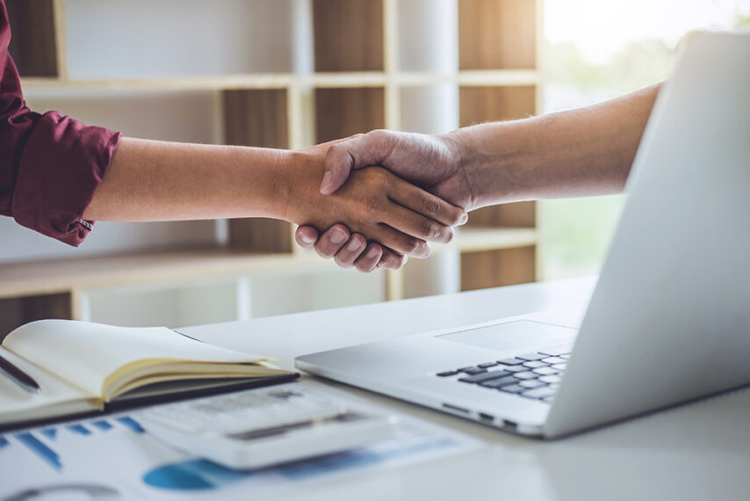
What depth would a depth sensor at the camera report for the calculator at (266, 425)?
Roughly 88.8 centimetres.
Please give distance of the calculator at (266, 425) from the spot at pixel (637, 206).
Roughly 28.4 centimetres.
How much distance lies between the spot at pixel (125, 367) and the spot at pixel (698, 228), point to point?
Roughly 43.0 centimetres.
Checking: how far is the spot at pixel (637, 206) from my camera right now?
Roughly 86.9 centimetres.
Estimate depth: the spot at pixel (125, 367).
Roughly 99.6 centimetres.
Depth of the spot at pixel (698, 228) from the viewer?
Roughly 92.2 centimetres.
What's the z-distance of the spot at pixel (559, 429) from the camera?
Roughly 92.1 centimetres.
